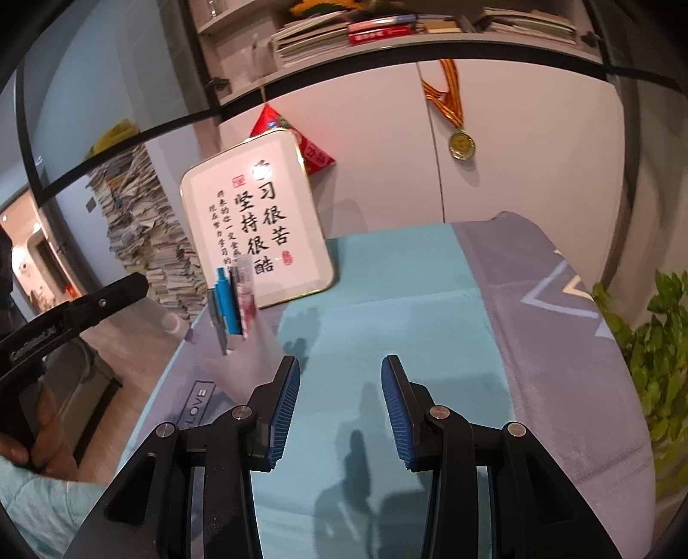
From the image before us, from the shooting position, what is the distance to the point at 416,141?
486 millimetres

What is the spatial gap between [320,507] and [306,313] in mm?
233

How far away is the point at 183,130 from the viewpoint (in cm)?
50.2

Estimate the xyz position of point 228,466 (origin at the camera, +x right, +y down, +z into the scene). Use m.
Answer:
(-0.029, 0.043, 0.052)

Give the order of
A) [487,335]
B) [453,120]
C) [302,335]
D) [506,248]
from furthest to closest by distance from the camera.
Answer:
[453,120]
[506,248]
[302,335]
[487,335]

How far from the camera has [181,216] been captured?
0.705 metres

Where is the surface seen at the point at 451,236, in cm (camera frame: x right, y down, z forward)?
(17.6, -9.3, 39.5)

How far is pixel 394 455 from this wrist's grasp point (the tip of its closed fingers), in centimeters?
11.2

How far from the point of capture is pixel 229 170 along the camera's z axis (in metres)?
0.327

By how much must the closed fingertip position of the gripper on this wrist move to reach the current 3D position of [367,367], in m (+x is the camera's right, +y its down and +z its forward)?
(0.024, 0.036, 0.125)

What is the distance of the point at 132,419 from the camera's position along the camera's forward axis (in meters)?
0.875

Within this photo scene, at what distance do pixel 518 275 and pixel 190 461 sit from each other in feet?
1.193

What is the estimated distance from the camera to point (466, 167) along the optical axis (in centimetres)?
49.0

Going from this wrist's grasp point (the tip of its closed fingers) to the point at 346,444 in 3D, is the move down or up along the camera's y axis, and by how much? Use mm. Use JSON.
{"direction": "down", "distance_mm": 90}

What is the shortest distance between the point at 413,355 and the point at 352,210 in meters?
0.475

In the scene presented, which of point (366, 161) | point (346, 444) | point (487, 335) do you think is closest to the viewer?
point (346, 444)

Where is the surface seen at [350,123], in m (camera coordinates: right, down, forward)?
(0.018, -0.373, 0.492)

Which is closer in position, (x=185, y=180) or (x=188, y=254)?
(x=185, y=180)

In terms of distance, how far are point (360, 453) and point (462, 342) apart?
0.145 metres

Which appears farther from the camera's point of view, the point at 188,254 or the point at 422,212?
the point at 188,254

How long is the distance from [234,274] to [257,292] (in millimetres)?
171

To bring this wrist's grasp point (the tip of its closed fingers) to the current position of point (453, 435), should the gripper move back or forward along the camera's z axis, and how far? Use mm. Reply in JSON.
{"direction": "back", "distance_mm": 66}

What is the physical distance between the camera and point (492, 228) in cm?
38.5

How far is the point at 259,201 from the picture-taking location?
1.108 ft

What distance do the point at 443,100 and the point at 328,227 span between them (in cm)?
43.0

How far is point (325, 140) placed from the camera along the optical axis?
53.0 cm

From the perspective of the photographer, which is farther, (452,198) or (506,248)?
(452,198)
